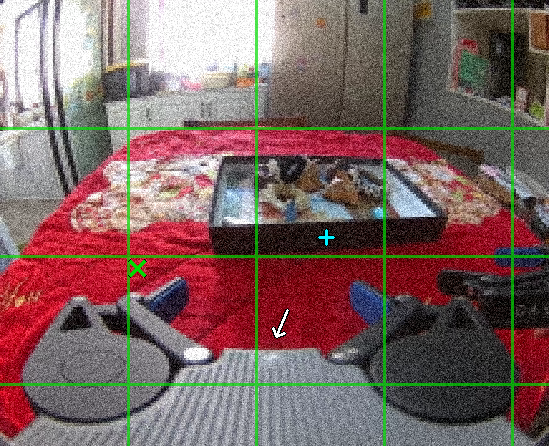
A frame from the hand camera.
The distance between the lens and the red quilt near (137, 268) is 10.3 inches.
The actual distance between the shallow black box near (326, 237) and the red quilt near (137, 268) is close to 8.7 inches.
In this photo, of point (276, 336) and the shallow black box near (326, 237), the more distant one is the shallow black box near (326, 237).
